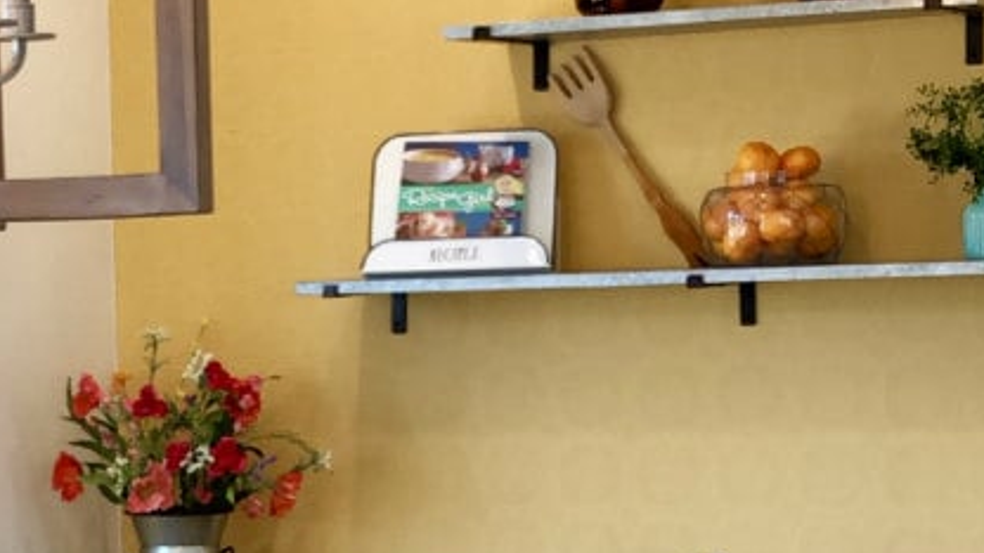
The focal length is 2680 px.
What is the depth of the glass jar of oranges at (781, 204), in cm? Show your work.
Edges: (699, 209), (845, 209)
Real span ~ 20.2 cm
Span in the image = 845 - 699 = 146 px
Depth = focal length * real span / span in the image = 2680 * 20.2 / 146 = 370.8 cm
